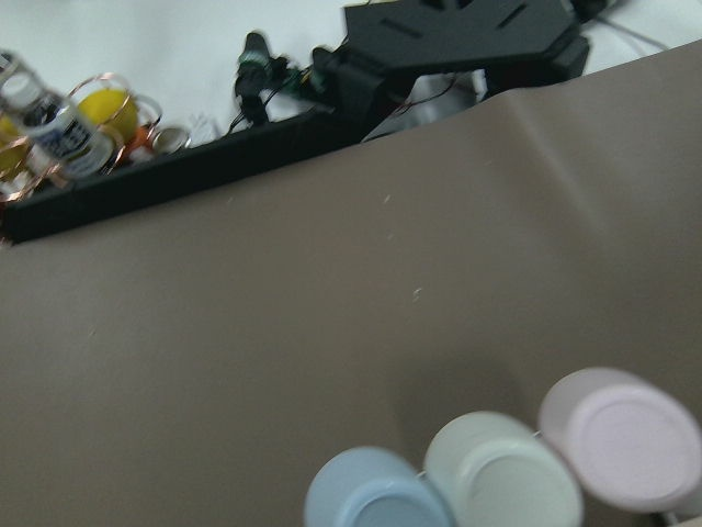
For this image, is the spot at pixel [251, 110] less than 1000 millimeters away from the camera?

Yes.

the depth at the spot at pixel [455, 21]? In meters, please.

Roughly 0.538 meters.

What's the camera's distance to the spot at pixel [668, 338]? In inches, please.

Roughly 15.7 inches.

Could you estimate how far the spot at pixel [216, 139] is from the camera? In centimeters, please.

Roughly 51.1 centimeters.

